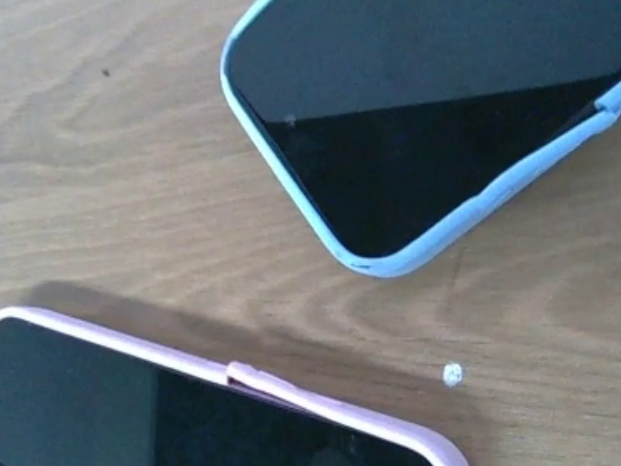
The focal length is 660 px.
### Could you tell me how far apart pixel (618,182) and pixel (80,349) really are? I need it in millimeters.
approx 139 millimeters

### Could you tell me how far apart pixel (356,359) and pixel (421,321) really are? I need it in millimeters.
approx 18 millimeters

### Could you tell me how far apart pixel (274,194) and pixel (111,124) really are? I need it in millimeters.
approx 62 millimeters

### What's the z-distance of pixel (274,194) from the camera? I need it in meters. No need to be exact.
Looks like 0.17 meters.

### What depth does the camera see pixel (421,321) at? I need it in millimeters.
It's about 146 millimeters away.

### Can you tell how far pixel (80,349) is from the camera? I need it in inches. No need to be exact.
About 7 inches.

